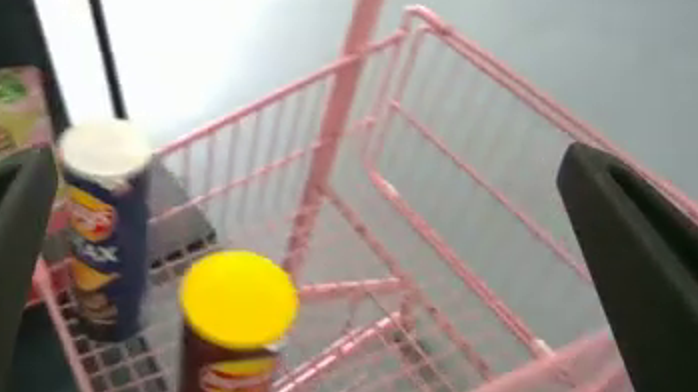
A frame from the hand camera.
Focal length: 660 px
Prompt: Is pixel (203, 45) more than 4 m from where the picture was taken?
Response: no

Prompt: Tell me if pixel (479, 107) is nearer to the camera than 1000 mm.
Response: no

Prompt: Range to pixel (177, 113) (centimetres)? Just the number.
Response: 178.5

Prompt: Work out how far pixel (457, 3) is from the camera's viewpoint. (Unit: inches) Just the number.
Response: 88.4

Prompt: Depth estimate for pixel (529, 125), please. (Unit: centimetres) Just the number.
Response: 179.4

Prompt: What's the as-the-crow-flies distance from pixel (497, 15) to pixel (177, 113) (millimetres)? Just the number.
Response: 1112

